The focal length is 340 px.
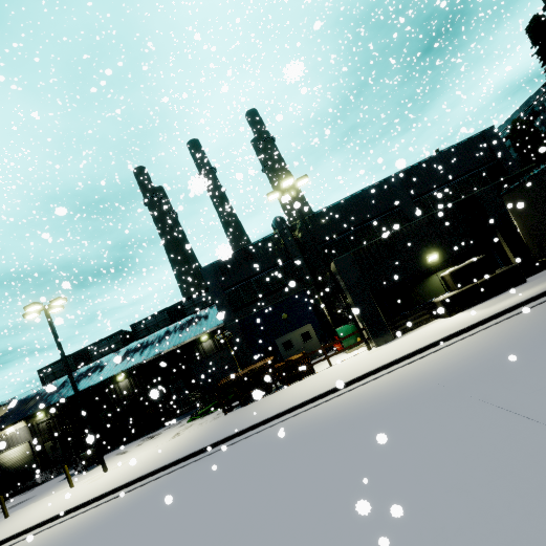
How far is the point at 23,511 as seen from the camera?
16.2 metres

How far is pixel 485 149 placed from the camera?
88.8ft

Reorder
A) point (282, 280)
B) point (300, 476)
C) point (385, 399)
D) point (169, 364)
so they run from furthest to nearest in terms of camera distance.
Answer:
1. point (169, 364)
2. point (282, 280)
3. point (385, 399)
4. point (300, 476)

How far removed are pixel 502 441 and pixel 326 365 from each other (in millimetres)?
14873

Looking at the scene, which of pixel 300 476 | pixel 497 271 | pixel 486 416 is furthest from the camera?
pixel 497 271

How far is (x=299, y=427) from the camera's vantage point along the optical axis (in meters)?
10.7

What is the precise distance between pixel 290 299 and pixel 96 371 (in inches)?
771

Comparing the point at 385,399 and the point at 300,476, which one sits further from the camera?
the point at 385,399

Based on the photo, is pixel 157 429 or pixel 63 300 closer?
pixel 63 300

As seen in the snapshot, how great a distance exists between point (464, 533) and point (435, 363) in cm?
780

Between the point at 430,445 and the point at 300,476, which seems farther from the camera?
the point at 300,476

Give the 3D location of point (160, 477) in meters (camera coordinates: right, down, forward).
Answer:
(-4.28, 7.80, 12.07)

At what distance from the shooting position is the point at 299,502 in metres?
6.08

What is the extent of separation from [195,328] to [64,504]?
16370mm

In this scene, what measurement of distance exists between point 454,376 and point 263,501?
5.89m

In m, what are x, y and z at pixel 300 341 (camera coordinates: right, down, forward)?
(2.00, 5.29, 25.43)

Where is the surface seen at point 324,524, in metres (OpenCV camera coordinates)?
(0.80, 3.98, 5.10)

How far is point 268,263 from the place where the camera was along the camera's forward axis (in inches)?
1041

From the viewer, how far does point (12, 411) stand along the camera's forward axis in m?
29.9

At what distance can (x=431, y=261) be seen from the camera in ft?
58.7

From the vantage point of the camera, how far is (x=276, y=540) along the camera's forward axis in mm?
5219

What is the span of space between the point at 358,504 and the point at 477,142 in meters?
31.1

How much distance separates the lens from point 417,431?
6.90 m
